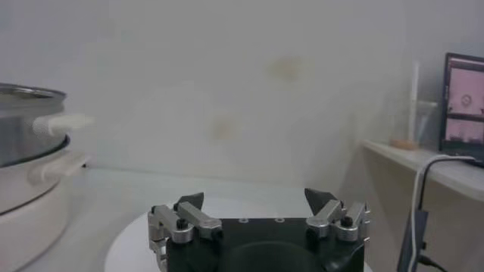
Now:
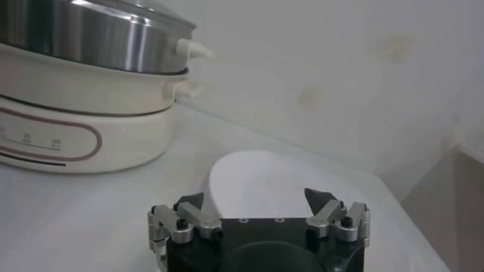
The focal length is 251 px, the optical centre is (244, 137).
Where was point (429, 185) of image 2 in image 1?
[351, 183]
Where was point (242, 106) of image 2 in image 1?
[159, 154]
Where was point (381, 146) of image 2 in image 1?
[301, 159]
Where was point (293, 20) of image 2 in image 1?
[188, 62]
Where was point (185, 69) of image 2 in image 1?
[65, 140]
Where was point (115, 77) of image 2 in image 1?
out of view
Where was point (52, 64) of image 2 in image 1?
out of view
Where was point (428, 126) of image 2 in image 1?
[333, 132]
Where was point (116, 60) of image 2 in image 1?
out of view
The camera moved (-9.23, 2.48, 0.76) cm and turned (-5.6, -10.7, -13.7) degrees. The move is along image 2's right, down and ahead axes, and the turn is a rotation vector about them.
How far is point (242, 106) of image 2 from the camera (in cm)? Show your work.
In image 1: (159, 154)
Lens distortion: small
Without the rotation = (159, 154) rotated by (5.6, 10.7, 13.7) degrees = (210, 115)
Shift in x = 210 − 242 = -32 px
Pixels from centre = 210 − 244 = -34 px
Depth = (focal length × move right − pixels from centre × move ahead) / shift = (251 × (-9.23) − (-34) × 0.76) / (-32) = (-2316.73 − (-25.84)) / (-32) = -2290.89 / (-32) = 71.6 cm
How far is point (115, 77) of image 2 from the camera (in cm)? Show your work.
In image 1: out of view, so can't triangulate
Depth by eye ≈ 28.8 cm
